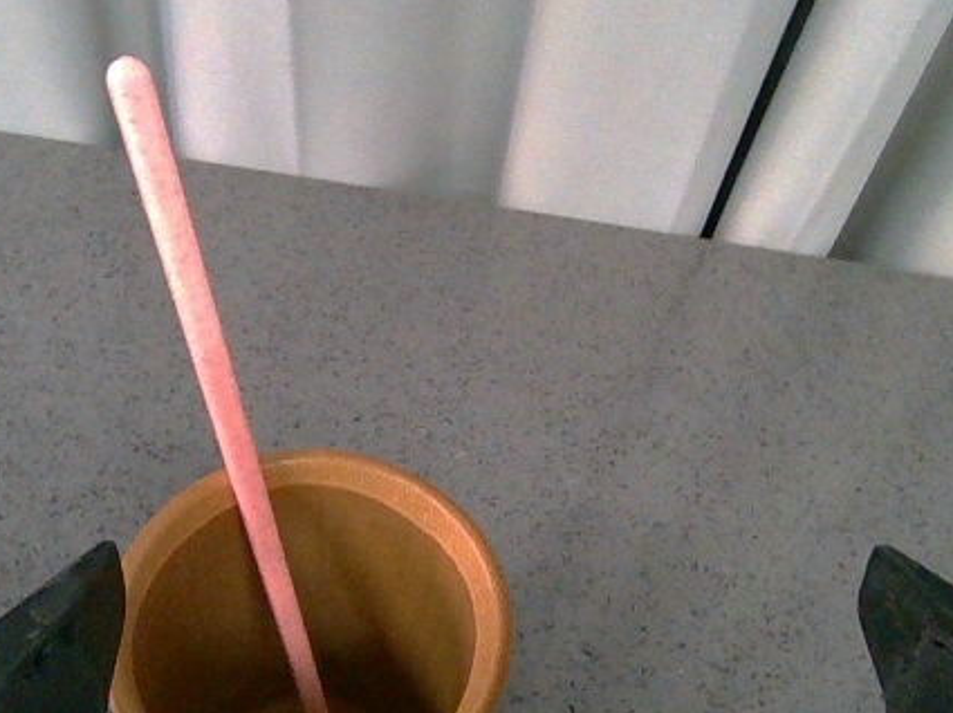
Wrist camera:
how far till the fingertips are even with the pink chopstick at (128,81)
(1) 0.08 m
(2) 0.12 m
(1) 0.08 m

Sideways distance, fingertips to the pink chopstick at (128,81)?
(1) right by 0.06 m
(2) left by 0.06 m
(2) left by 0.06 m

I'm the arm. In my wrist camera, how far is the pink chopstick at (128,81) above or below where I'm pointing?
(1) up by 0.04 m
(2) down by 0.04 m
(1) up by 0.04 m

